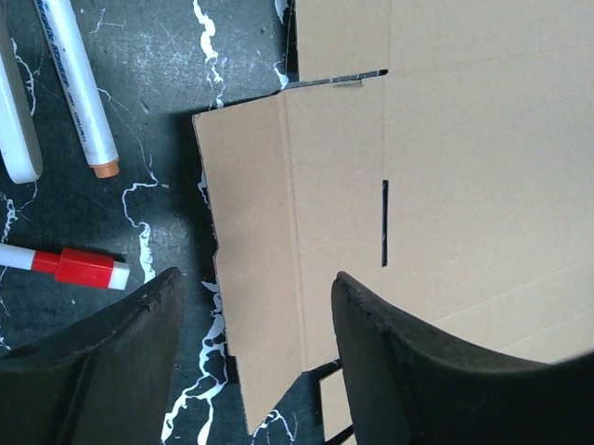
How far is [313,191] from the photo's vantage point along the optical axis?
0.750 ft

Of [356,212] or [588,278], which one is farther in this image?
[588,278]

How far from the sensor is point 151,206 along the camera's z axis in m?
0.191

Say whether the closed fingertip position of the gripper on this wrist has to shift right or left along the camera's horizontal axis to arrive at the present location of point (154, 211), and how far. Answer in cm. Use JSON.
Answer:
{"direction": "left", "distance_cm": 5.5}

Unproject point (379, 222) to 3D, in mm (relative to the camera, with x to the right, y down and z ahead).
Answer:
(51, 0, 257)

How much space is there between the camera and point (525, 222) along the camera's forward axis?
1.058ft

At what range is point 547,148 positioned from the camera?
30.7cm

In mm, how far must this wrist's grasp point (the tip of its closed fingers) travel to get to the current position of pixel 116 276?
78

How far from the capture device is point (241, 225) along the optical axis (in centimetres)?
21.5

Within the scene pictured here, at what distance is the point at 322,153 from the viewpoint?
22.4 centimetres

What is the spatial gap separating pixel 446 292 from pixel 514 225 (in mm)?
74

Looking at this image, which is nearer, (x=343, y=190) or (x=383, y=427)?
(x=383, y=427)

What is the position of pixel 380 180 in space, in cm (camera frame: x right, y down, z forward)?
(4.9, -2.5, 24.7)

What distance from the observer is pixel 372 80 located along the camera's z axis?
0.224 meters

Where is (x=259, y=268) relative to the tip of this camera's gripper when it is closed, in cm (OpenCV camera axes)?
(-0.7, 0.7, 8.0)

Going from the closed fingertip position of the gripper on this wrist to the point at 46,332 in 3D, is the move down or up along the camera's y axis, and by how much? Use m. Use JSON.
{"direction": "down", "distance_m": 0.035}

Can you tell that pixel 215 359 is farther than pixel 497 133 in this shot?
No

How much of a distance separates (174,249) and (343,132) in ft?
0.368

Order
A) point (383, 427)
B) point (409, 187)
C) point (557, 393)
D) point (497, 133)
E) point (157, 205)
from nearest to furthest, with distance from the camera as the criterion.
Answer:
point (557, 393)
point (383, 427)
point (157, 205)
point (409, 187)
point (497, 133)

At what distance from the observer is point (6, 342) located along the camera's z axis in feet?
0.585

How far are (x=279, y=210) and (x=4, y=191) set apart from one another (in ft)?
0.431

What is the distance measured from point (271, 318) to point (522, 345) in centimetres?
26.4

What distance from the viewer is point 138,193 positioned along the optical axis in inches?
7.35

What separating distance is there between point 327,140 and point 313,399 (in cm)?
17.9

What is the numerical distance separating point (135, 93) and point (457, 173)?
0.672 feet

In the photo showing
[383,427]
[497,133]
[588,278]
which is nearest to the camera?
[383,427]

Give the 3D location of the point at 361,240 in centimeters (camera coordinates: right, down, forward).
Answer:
(4.0, 1.1, 25.4)
